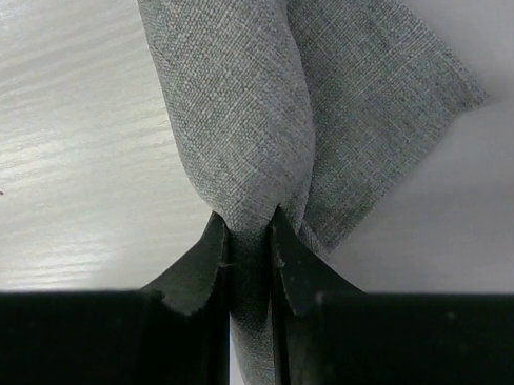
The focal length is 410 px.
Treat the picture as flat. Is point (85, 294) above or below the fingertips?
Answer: below
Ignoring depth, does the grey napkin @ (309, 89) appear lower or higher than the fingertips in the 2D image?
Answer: higher
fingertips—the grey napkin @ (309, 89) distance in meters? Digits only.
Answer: 0.050
